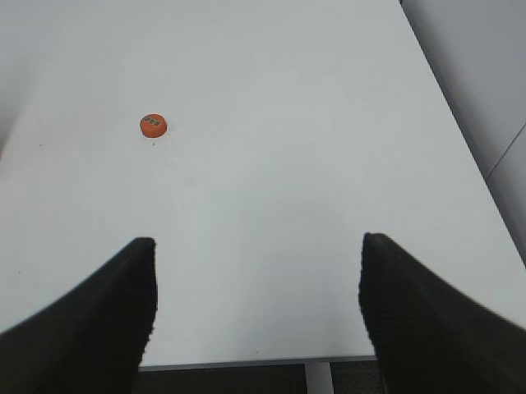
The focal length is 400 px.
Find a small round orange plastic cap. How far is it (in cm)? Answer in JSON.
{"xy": [154, 126], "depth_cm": 47.1}
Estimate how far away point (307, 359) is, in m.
0.333
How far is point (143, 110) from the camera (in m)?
0.504
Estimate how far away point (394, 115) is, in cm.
49.7
